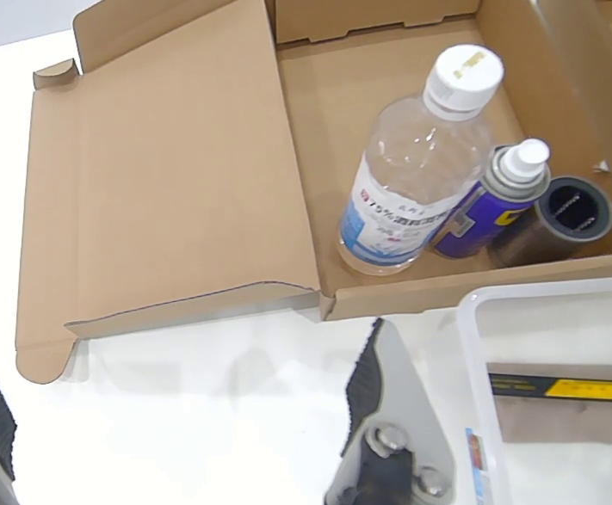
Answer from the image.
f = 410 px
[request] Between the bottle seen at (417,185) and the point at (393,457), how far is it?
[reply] Taking depth into account, the point at (393,457) and the bottle seen at (417,185) are 197 mm apart.
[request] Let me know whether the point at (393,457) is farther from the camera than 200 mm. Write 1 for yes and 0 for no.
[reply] 0
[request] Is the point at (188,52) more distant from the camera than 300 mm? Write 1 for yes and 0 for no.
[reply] 1
